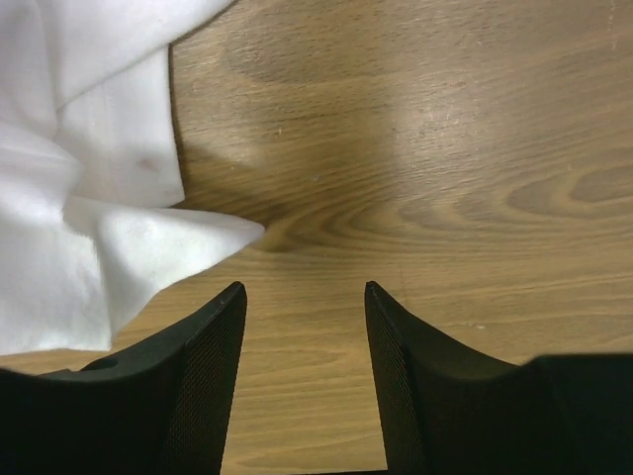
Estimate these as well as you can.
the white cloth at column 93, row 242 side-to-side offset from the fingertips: Left by 2.6 inches.
